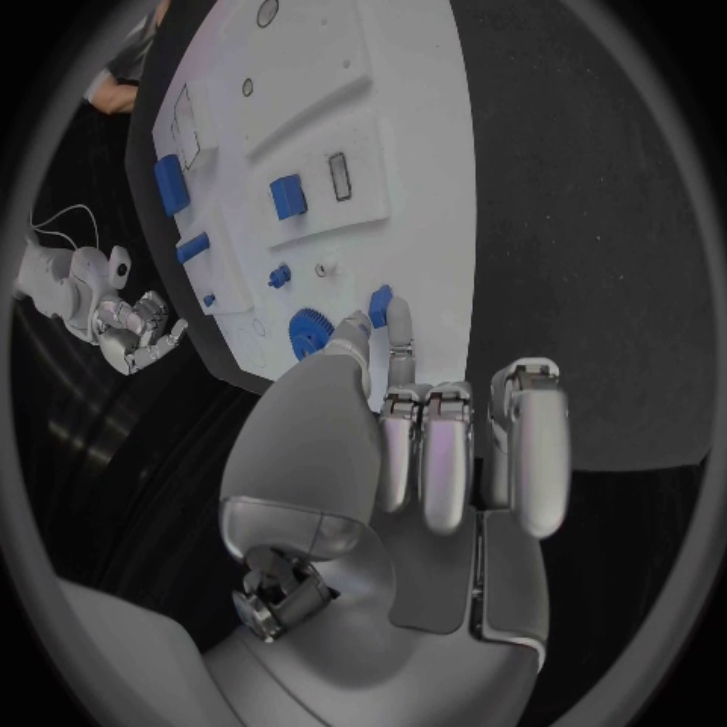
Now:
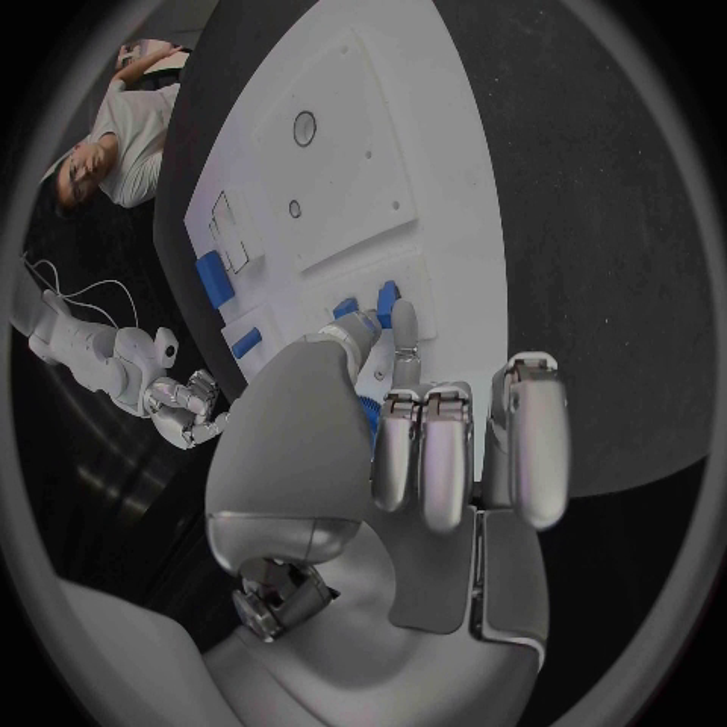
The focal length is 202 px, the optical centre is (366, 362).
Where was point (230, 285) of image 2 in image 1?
[186, 190]
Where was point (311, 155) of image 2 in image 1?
[270, 34]
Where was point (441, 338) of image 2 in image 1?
[394, 223]
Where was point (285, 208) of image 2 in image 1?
[239, 89]
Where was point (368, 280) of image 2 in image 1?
[312, 151]
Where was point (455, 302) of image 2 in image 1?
[411, 176]
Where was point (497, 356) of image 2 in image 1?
[463, 253]
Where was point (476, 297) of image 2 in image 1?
[437, 171]
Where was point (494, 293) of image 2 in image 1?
[460, 167]
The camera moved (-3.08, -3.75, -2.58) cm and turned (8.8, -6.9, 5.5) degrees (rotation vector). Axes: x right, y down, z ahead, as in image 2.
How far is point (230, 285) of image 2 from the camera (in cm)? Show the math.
In image 1: (186, 190)
Lens distortion: too large to triangulate
Estimated depth ≈ 23.1 cm
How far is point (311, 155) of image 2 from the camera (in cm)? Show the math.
In image 1: (270, 34)
Lens distortion: too large to triangulate
Estimated depth ≈ 10.9 cm
